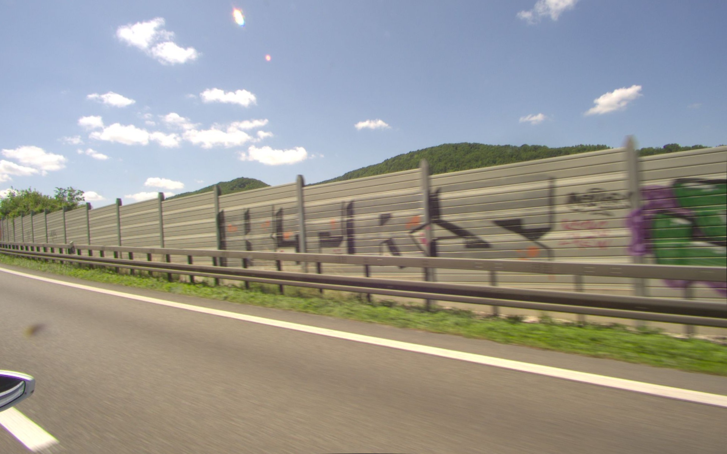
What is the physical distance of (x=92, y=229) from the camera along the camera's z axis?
20099 mm

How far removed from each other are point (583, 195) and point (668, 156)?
1399mm

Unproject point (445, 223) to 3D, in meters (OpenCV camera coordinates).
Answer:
(1.88, -0.24, 8.61)

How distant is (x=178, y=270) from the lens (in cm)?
1127

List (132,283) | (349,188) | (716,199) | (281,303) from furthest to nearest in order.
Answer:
(132,283) > (349,188) > (281,303) > (716,199)

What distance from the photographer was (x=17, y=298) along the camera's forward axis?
30.3 feet

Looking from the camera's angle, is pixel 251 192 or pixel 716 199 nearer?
pixel 716 199

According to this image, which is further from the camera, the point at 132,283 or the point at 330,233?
the point at 132,283

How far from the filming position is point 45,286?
38.0ft

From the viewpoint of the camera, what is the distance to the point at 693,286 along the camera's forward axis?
509 centimetres

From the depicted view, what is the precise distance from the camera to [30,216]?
28412 millimetres

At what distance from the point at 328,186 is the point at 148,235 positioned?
1035 centimetres

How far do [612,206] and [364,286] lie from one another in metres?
4.88

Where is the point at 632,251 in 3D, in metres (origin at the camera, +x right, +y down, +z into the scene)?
(4.88, 0.31, 6.75)

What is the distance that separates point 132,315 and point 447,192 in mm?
7108

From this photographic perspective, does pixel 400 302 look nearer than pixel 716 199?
No

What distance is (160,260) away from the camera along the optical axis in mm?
13946

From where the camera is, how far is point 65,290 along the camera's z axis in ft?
35.2

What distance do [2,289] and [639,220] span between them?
16088mm

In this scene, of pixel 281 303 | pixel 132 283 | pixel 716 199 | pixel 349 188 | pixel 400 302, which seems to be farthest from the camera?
pixel 132 283

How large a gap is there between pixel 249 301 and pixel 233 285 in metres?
2.24

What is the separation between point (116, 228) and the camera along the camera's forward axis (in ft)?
59.6

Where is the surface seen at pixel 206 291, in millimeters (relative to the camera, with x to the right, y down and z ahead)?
(-4153, 1474, 9812)
